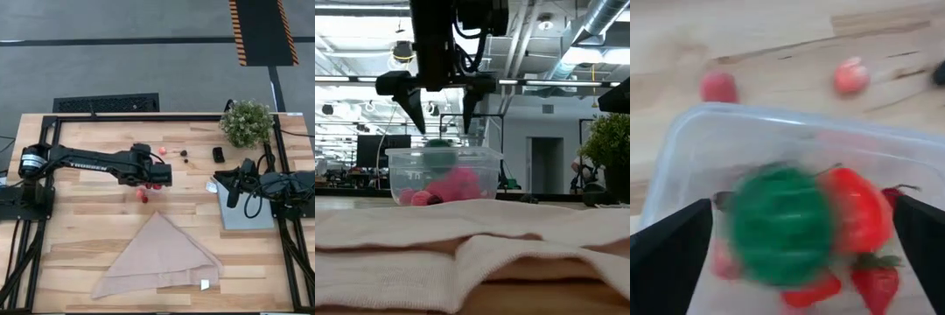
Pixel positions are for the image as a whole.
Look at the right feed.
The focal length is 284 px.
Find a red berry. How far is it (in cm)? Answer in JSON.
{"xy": [718, 86], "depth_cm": 22.7}
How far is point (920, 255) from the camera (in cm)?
8.9
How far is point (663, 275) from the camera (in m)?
0.071
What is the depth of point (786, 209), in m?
0.150
